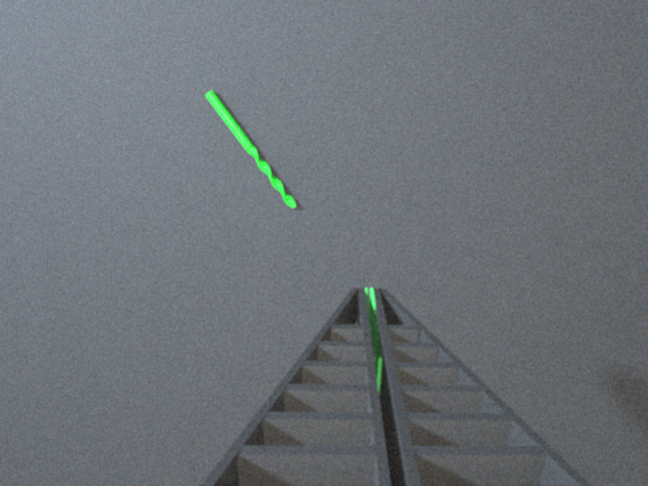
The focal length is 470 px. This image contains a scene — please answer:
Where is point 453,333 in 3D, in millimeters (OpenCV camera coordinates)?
(82, 57, 290)

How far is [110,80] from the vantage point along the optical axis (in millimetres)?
235

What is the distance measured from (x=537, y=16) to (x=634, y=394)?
0.834 feet

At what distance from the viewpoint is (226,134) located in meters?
0.243

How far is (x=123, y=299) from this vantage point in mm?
291

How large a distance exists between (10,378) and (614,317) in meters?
0.387

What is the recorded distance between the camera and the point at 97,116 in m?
0.243

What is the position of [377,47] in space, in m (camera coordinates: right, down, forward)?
(0.026, -0.093, 0.220)

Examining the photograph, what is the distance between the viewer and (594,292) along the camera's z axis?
0.890 feet

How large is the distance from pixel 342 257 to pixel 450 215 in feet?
0.214

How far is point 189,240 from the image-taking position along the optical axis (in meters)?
0.271

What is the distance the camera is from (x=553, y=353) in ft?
0.960

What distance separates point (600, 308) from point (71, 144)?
313mm

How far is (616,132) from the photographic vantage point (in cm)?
22.9

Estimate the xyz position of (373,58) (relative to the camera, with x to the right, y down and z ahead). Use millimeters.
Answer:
(24, -88, 222)

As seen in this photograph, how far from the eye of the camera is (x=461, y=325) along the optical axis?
287 mm
